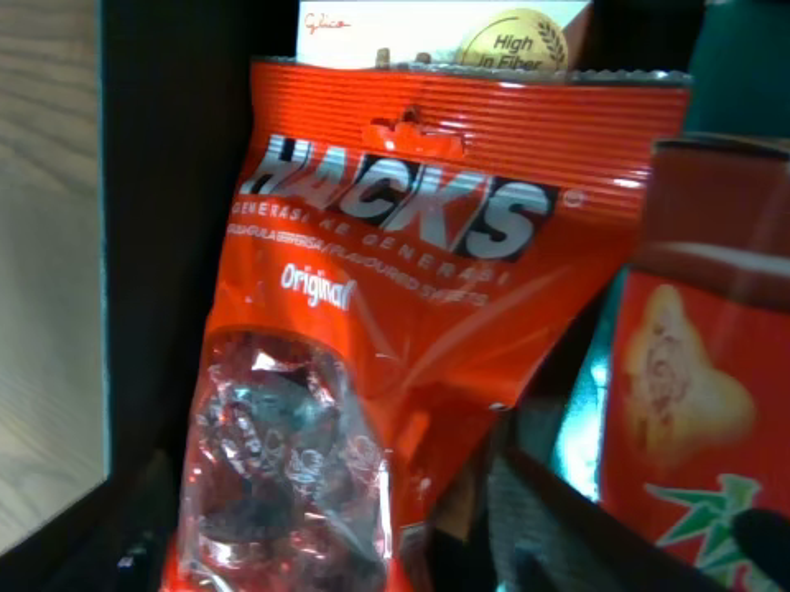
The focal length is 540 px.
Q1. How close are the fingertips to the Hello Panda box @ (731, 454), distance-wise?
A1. approx 2.4 inches

